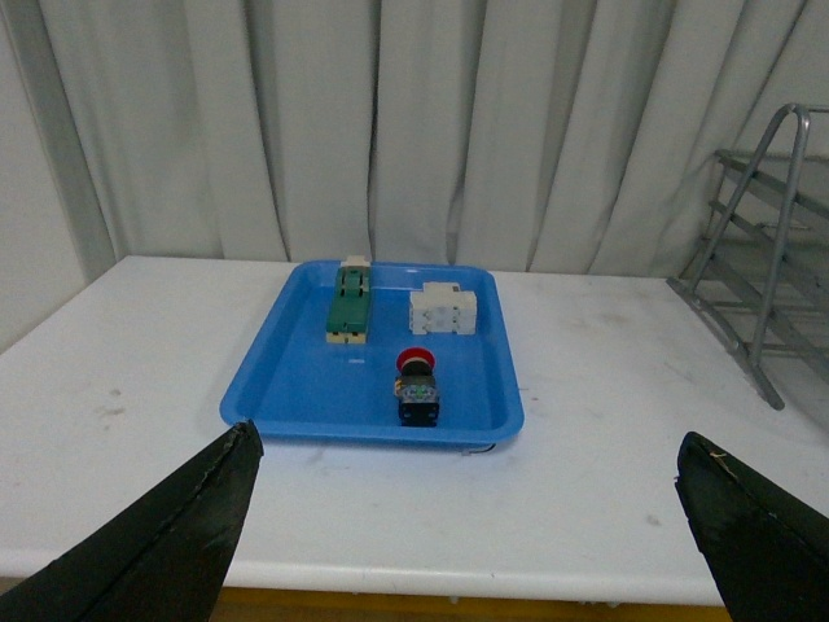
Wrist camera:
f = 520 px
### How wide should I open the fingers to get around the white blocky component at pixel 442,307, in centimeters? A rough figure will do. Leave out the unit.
8

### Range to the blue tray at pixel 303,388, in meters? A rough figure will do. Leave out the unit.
0.52

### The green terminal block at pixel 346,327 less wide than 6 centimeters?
yes

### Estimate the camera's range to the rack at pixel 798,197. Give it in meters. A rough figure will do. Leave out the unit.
0.51

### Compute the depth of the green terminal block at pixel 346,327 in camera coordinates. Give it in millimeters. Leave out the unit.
571

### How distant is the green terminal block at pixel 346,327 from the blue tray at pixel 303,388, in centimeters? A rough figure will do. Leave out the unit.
9

